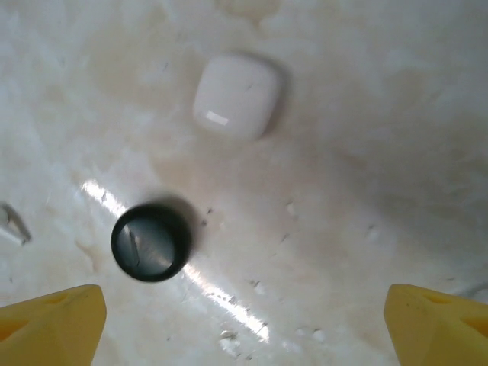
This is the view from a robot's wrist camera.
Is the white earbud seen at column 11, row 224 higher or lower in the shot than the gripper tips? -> higher
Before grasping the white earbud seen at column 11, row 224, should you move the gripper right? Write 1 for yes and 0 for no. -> 0
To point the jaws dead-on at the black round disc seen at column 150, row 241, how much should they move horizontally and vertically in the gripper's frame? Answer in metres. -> left: 0.056 metres and down: 0.034 metres
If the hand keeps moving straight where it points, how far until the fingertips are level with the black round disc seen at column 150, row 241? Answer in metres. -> 0.078 metres
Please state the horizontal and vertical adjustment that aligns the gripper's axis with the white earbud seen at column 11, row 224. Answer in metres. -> left: 0.164 metres and down: 0.043 metres
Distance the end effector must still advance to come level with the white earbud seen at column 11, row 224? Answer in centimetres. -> 10.8 centimetres
